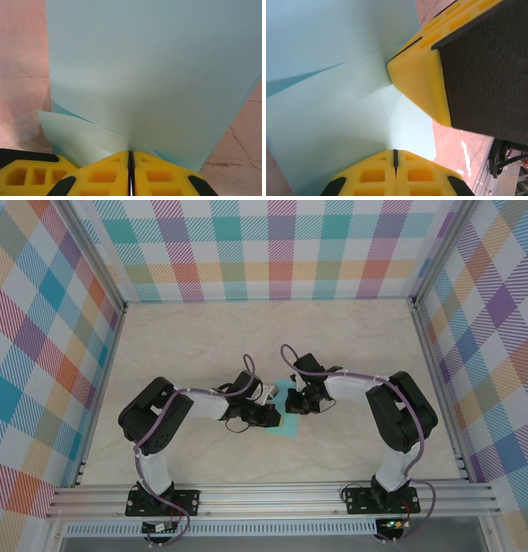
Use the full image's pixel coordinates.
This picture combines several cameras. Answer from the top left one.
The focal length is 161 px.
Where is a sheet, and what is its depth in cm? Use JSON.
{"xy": [155, 61], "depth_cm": 6.8}
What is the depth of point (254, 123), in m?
0.059
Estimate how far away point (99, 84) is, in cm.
8.6
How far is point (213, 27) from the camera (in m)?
0.055
